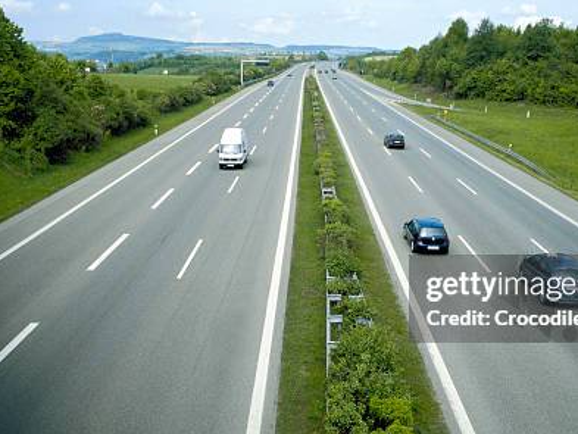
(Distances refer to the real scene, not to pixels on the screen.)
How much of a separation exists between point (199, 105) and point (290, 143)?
3371 centimetres

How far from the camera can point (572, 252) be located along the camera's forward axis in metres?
22.5

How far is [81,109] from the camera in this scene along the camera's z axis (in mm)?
41337

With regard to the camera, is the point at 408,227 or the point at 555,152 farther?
the point at 555,152

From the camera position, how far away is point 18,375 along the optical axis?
14.3 meters

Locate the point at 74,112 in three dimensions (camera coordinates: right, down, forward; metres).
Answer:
(-14.45, -7.10, 39.66)

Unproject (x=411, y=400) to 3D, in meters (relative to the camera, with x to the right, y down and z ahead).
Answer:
(2.57, 3.85, 12.08)

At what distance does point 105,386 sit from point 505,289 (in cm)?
1274

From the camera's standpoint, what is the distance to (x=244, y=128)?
187 feet

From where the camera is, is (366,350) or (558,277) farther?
(558,277)

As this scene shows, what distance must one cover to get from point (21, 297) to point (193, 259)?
18.9 feet

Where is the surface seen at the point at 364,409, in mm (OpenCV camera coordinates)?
(1532, 3887, 11714)

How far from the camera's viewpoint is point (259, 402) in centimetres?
1316

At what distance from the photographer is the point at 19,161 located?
112ft

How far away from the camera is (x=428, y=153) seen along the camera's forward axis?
44.4 metres

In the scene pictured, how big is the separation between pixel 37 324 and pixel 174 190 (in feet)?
51.7

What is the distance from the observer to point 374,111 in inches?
2976

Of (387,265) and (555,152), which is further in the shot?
(555,152)

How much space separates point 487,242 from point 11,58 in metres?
30.4

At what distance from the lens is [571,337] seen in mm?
16056

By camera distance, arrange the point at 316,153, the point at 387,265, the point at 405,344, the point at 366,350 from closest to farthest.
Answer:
the point at 366,350 → the point at 405,344 → the point at 387,265 → the point at 316,153

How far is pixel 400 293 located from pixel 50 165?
26.4m

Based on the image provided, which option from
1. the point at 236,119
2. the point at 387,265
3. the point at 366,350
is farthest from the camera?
the point at 236,119
